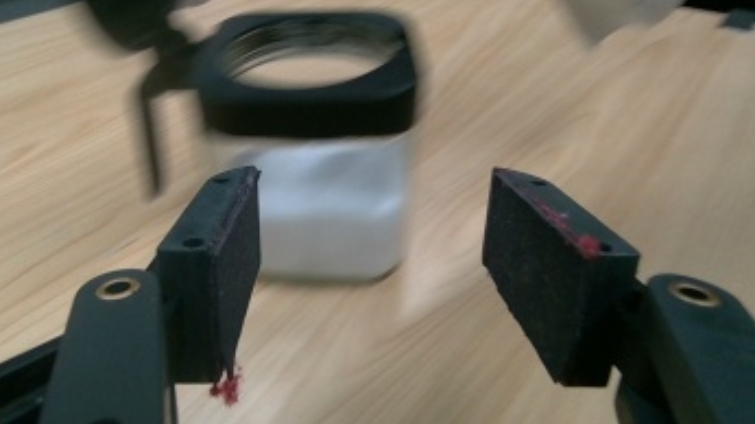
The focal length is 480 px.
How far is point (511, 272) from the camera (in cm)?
9.2
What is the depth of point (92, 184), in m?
0.24
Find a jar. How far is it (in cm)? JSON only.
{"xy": [319, 186], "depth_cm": 15.7}
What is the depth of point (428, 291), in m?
0.18
